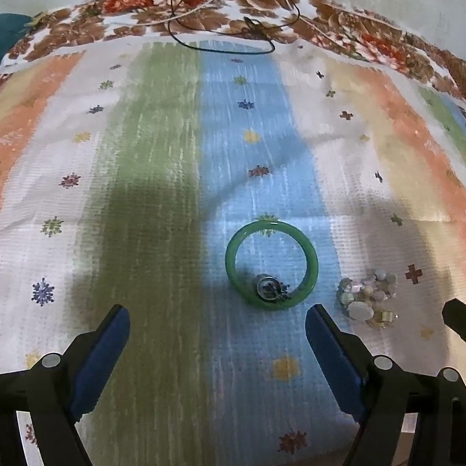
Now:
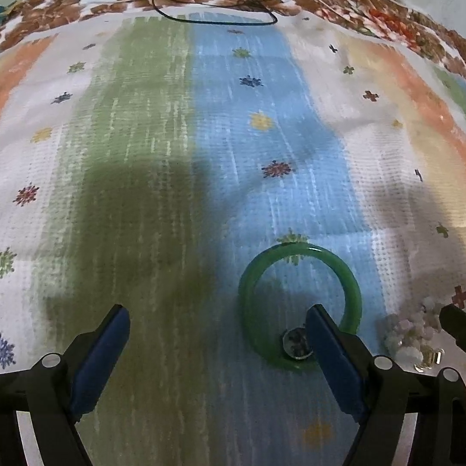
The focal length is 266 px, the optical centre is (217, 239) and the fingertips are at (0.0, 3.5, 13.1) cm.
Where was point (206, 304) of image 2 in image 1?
[204, 259]
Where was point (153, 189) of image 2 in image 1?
[170, 182]
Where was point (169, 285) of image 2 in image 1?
[178, 245]
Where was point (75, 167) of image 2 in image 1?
[110, 163]
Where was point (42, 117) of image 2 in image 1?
[79, 123]
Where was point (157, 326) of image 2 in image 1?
[169, 271]
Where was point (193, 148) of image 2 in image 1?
[199, 155]
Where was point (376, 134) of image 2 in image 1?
[343, 146]
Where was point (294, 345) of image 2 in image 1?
[266, 292]
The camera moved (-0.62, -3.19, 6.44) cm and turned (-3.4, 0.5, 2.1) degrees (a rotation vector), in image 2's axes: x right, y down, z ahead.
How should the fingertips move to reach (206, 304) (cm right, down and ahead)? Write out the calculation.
Same point in image 1: (204, 259)
Lens distortion: small
Without the rotation = (204, 259) rotated by (3.4, -0.5, -2.1) degrees = (202, 244)
Disparity in y = 244 - 304 = -60 px
Pixels from centre = 244 - 239 = 5 px
Depth = (focal length * move down - pixels from centre * move ahead) / disparity = (266 * (-3.19) - 5 * 6.44) / (-60) = (-848.54 - 32.2) / (-60) = -880.74 / (-60) = 14.7 cm
Right of the camera = (x - centre x) * depth / focal length = (206 - 217) * 14.7 / 266 = -0.6 cm
Down from the camera = (y - centre y) * depth / focal length = (304 - 239) * 14.7 / 266 = 3.6 cm
From the fingertips = (right, down, depth) - fingertips = (-0.6, 3.6, 14.7) - (0.0, 3.5, 13.1) = (-0.6, 0.1, 1.6) cm
If I closed now, would that point be between the fingertips? no
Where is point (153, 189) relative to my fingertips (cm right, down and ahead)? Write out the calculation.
Same point in image 1: (170, 182)
Lens distortion: small
Without the rotation = (170, 182) rotated by (3.4, -0.5, -2.1) degrees = (165, 167)
Disparity in y = 167 - 189 = -22 px
Pixels from centre = 167 - 239 = -72 px
Depth = (focal length * move down - pixels from centre * move ahead) / disparity = (266 * (-3.19) - (-72) * 6.44) / (-22) = (-848.54 - (-463.68)) / (-22) = -384.86 / (-22) = 17.5 cm
Right of the camera = (x - centre x) * depth / focal length = (153 - 217) * 17.5 / 266 = -4.2 cm
Down from the camera = (y - centre y) * depth / focal length = (189 - 239) * 17.5 / 266 = -3.3 cm
From the fingertips = (right, down, depth) - fingertips = (-4.2, -3.3, 17.5) - (0.0, 3.5, 13.1) = (-4.2, -6.8, 4.4) cm
If I closed now, would that point be between the fingertips? no
